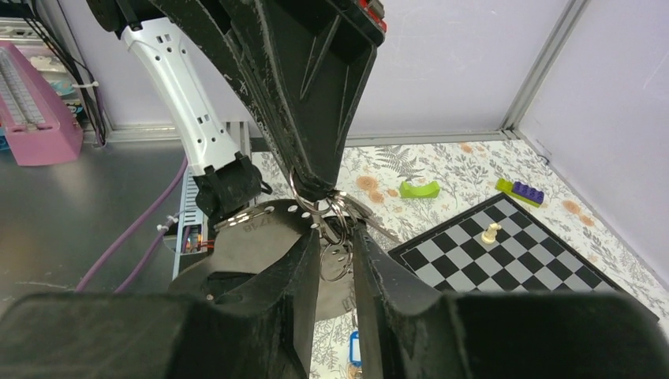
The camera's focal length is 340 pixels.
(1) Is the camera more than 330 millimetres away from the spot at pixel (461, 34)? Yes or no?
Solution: Yes.
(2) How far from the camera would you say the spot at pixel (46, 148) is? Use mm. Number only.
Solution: 611
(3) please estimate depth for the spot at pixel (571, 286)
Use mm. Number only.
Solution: 563
